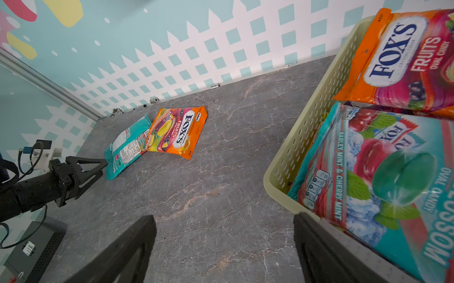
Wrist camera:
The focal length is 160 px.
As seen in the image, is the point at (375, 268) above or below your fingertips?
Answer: In the image, the point at (375, 268) is below the fingertips.
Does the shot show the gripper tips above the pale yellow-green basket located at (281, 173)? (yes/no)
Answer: No.
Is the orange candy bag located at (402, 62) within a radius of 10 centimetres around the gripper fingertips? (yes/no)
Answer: No.
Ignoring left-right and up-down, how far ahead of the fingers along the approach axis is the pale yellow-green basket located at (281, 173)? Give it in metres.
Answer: Approx. 0.101 metres.
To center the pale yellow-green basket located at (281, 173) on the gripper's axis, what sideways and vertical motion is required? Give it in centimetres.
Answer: In gripper coordinates, pointing the fingers straight at the pale yellow-green basket located at (281, 173) calls for a shift of 7.3 centimetres right and 4.2 centimetres down.
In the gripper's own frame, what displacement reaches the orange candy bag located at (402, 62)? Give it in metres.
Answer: Measured from the fingertips in gripper coordinates, the orange candy bag located at (402, 62) lies 0.213 metres right, 0.078 metres up and 0.146 metres forward.
